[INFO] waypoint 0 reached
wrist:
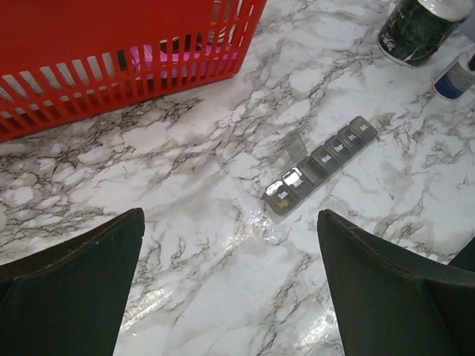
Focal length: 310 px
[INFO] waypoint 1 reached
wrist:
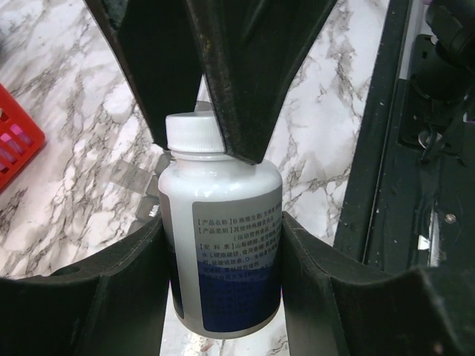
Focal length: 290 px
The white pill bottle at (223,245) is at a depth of 10.1 centimetres.
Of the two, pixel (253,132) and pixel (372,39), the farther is pixel (372,39).
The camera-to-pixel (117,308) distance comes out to 7.7 centimetres.
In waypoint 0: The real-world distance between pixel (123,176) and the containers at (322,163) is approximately 25.5 centimetres.
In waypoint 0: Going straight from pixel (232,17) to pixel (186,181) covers 20.3 centimetres.
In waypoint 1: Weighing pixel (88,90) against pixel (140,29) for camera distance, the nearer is pixel (140,29).
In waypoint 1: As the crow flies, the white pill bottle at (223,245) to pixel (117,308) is 3.8 centimetres.
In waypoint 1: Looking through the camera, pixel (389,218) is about 32.4 centimetres away.
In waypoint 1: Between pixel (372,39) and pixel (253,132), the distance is 44.8 centimetres.
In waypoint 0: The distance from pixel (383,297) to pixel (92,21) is 31.8 centimetres.
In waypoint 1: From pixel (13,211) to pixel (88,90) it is 19.6 centimetres.
